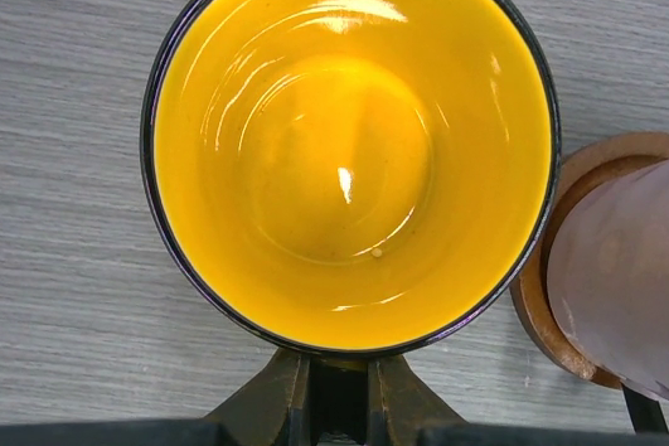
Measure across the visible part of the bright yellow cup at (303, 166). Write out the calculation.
Physical size ≈ 8.7 cm
Endpoints: (142, 166), (557, 166)
Apparent size = 557 - 142 = 415 px
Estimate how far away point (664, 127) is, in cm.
21.3
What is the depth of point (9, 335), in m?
0.200
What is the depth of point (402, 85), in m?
0.128
